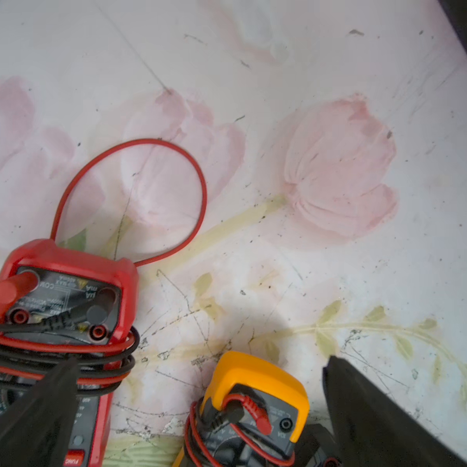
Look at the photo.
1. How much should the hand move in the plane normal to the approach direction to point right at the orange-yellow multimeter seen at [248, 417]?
3.0 cm to the right, then 9.5 cm down
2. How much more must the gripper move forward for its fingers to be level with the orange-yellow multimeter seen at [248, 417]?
about 3.9 cm
